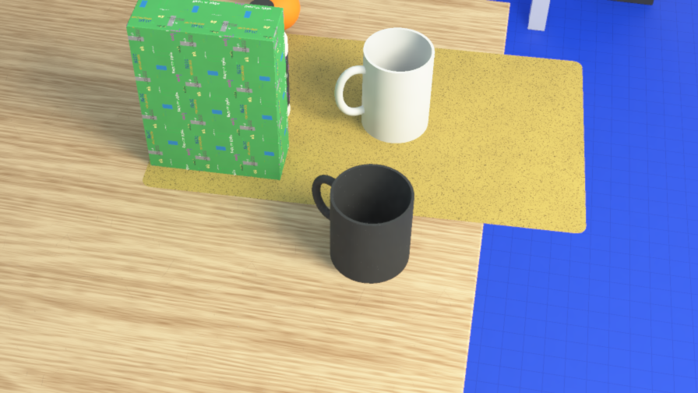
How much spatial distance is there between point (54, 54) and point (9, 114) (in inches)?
4.87

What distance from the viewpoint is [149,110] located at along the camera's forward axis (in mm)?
1214

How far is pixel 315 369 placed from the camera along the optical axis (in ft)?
3.574

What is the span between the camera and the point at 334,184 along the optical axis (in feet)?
3.719

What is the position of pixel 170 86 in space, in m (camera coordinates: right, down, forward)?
(-0.200, -0.122, 1.182)

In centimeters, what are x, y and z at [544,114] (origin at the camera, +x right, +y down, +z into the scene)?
(25.0, -10.5, 135.5)

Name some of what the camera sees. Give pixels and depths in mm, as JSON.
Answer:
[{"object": "mug", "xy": [368, 204], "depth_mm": 1199}, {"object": "box", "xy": [212, 85], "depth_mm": 1171}]

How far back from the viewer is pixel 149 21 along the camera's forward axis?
3.711 ft

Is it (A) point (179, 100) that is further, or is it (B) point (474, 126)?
(B) point (474, 126)

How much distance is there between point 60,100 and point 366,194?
0.444 metres

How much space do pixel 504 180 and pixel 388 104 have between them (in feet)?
0.548

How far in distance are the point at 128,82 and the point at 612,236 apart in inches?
51.36

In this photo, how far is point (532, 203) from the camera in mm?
1249

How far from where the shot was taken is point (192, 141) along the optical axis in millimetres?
1241

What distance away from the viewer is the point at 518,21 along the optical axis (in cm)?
284.0

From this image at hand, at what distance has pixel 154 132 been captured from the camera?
4.068 feet

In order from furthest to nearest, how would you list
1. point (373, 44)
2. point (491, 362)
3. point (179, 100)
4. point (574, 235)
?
point (574, 235), point (491, 362), point (373, 44), point (179, 100)

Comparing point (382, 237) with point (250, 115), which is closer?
point (382, 237)
